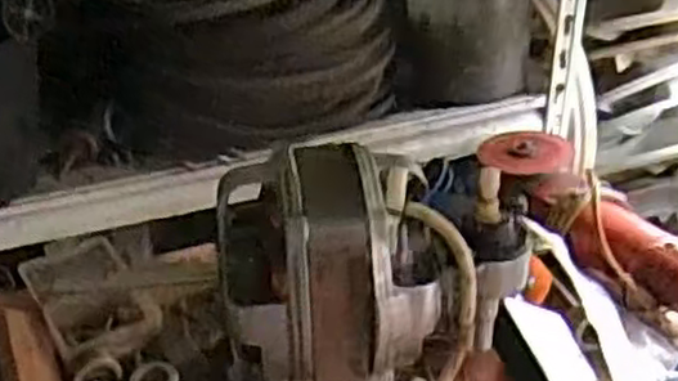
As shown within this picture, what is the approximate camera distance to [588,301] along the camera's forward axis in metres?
0.826

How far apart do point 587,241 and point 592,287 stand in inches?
2.54

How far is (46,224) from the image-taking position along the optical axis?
0.919 meters

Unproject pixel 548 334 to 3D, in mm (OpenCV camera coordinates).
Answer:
(170, 118, 769)

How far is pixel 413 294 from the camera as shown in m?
0.331

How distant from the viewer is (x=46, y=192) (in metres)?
0.916

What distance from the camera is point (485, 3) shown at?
979mm

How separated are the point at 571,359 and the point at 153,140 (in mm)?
487

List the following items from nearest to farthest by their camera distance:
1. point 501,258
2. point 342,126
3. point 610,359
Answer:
1. point 501,258
2. point 610,359
3. point 342,126

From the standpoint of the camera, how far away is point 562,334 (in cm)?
77.7

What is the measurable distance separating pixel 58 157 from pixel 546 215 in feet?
1.611

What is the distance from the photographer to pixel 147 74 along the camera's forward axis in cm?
100.1

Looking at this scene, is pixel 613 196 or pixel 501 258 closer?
pixel 501 258

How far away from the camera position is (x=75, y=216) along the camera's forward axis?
93.2 cm

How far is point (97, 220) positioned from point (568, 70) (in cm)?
52.5

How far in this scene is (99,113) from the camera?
3.213ft

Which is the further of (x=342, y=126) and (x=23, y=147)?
(x=342, y=126)

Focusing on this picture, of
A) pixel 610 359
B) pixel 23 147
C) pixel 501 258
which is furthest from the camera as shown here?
pixel 23 147

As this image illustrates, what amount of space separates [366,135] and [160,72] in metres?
0.233

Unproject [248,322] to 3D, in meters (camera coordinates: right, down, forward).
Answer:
(-0.033, 0.048, 0.332)

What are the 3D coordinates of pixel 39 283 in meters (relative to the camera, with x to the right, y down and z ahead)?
(-0.285, 0.088, 0.858)

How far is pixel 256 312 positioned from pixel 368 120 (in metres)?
0.681

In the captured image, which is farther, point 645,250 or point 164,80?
point 164,80
